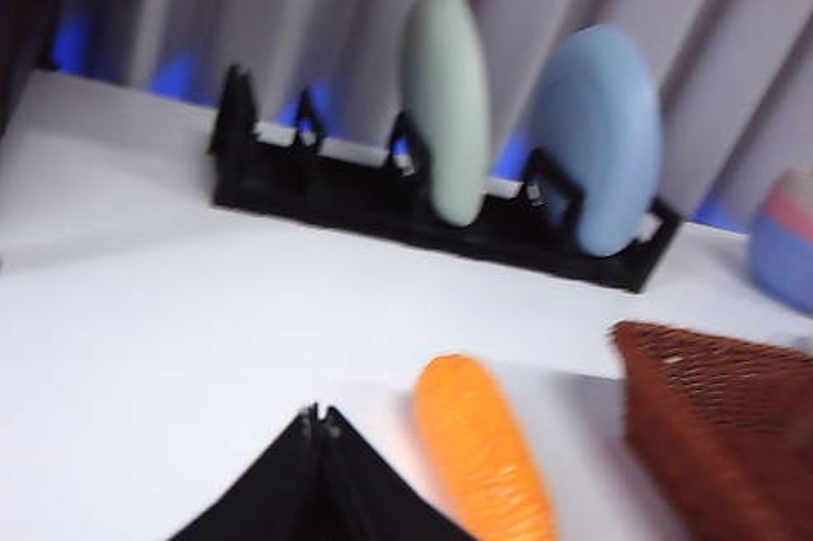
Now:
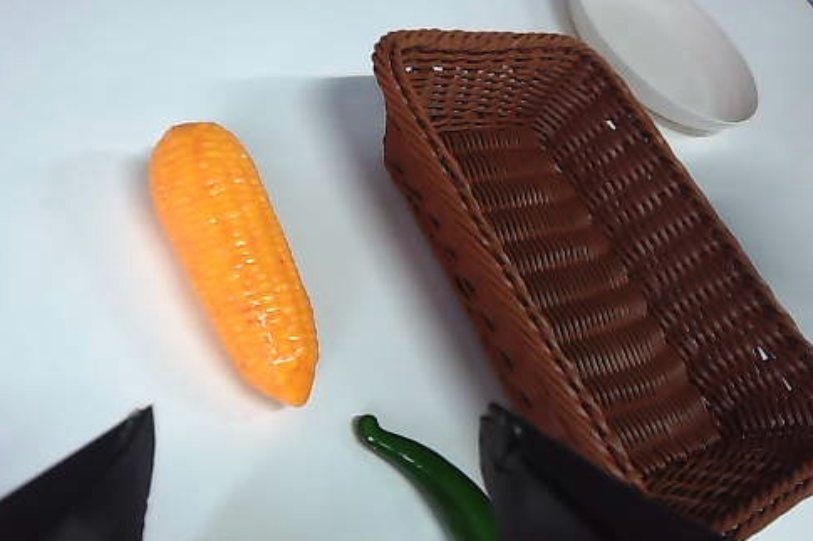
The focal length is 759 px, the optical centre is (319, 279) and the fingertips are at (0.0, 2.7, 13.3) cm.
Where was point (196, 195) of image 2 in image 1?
[453, 398]
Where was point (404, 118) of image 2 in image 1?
[643, 375]
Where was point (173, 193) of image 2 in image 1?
[432, 399]
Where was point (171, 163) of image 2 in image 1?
[434, 377]
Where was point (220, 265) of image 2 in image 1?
[468, 450]
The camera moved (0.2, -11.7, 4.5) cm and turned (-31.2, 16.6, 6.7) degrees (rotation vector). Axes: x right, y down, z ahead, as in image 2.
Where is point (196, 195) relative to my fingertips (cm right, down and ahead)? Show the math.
Same point in image 1: (453, 398)
Lens distortion: small
Corrected for the turn = (453, 398) rotated by (31.2, -16.6, -6.7) degrees = (215, -38)
Parallax in y = -38 - 195 = -233 px
Pixels from centre = -38 - 279 = -317 px
Depth = (focal length * move down - pixels from centre * move ahead) / parallax = (759 * (-11.7) - (-317) * 4.5) / (-233) = (-8880.3 - (-1426.5)) / (-233) = -7453.8 / (-233) = 32.0 cm
Right of the camera = (x - centre x) * depth / focal length = (196 - 319) * 32.0 / 759 = -5.2 cm
Down from the camera = (y - centre y) * depth / focal length = (195 - 279) * 32.0 / 759 = -3.5 cm
Offset = (right, down, depth) - fingertips = (-5.2, -3.5, 32.0) - (0.0, 2.7, 13.3) = (-5.2, -6.2, 18.7) cm
Between the fingers? no
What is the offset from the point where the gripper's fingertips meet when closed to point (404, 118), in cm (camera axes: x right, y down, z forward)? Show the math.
Same point in image 1: (643, 375)
Lens distortion: small
Corrected for the turn = (643, 375) rotated by (31.2, -16.6, -6.7) degrees = (403, -79)
Parallax in y = -79 - 118 = -197 px
Pixels from centre = -79 - 279 = -358 px
Depth = (focal length * move down - pixels from centre * move ahead) / parallax = (759 * (-11.7) - (-358) * 4.5) / (-197) = (-8880.3 - (-1611)) / (-197) = -7269.3 / (-197) = 36.9 cm
Right of the camera = (x - centre x) * depth / focal length = (404 - 319) * 36.9 / 759 = 4.1 cm
Down from the camera = (y - centre y) * depth / focal length = (118 - 279) * 36.9 / 759 = -7.8 cm
Offset = (right, down, depth) - fingertips = (4.1, -7.8, 36.9) - (0.0, 2.7, 13.3) = (4.1, -10.5, 23.6) cm
Between the fingers? no
